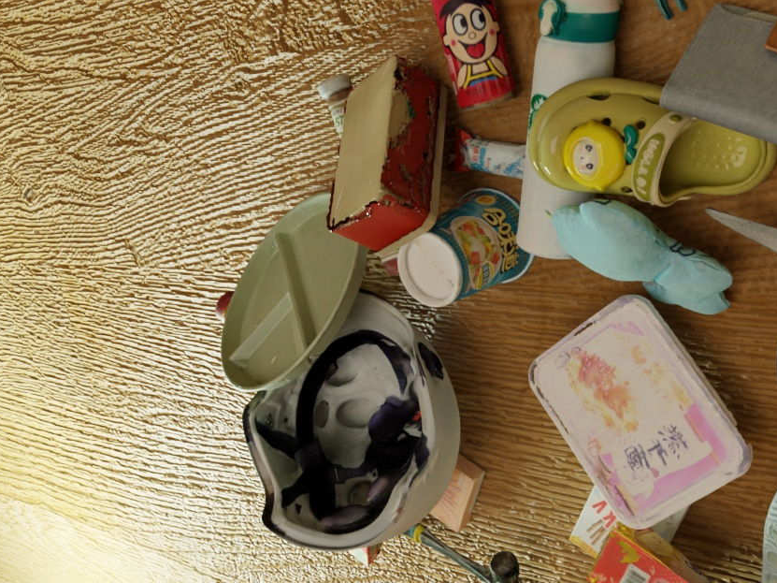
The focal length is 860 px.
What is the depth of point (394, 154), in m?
0.735
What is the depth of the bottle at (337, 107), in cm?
86.0
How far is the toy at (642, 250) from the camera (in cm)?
68.8
